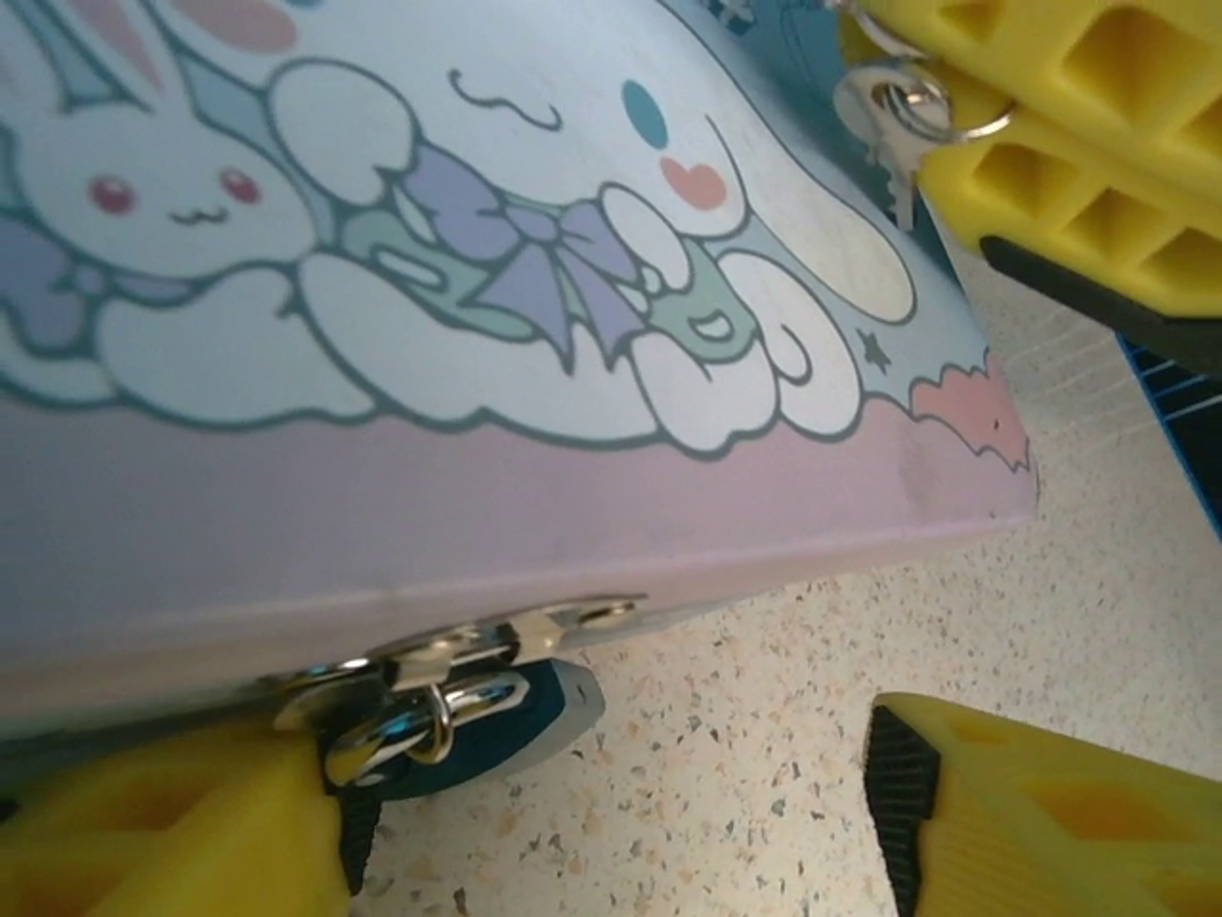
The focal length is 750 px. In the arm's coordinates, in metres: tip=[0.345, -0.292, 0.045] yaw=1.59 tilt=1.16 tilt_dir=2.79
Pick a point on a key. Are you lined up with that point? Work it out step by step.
Key: at (883, 134)
Spot straight below the gripper: (485, 764)
Gap right in the picture ≈ -0.001 m
Gap up in the picture ≈ 0.062 m
Picture right, in the arm's axes = (cos(yaw), sin(yaw)) = (cos(1.59), sin(1.59)) = (-0.019, 1.000)
Picture up, in the arm's axes = (-sin(yaw), cos(yaw)) = (-1.000, -0.019)
Move = gap right * picture right + gap up * picture up = -0.001 * (-0.019, 1.000) + 0.062 * (-1.000, -0.019) = (-0.062, -0.002) m
Goal = tip + move = (0.345, -0.292) + (-0.062, -0.002) = (0.283, -0.294) m
Distance to move = sqrt((-0.062)^2 + (-0.002)^2) = 0.062 m
Lined up (within 0.02 m)? 0.062 >= 0.02, so no
